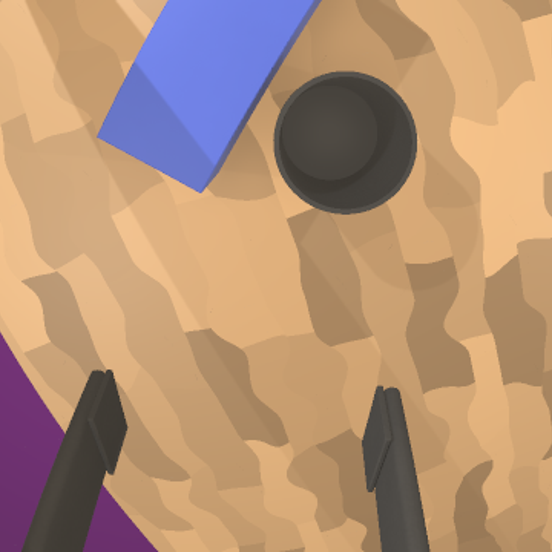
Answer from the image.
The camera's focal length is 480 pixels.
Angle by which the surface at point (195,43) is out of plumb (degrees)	90
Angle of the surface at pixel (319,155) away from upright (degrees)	90
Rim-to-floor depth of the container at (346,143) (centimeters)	10.9
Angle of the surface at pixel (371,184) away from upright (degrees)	1
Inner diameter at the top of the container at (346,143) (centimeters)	9.1
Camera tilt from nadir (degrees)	21
